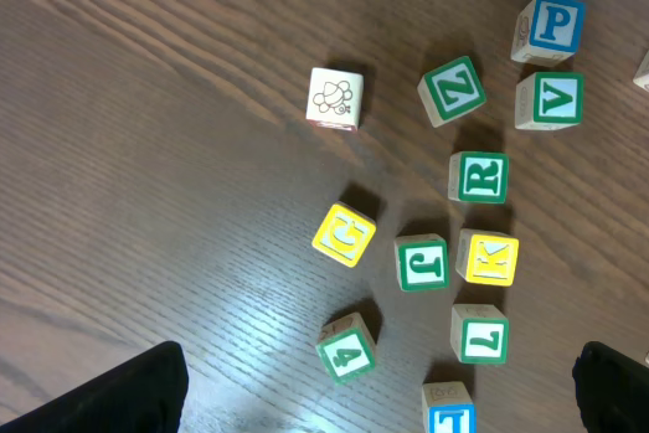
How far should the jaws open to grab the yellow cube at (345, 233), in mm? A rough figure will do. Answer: 29
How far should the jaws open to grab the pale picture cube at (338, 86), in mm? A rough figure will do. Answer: 31
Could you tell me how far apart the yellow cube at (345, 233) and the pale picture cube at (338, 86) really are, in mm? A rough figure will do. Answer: 87
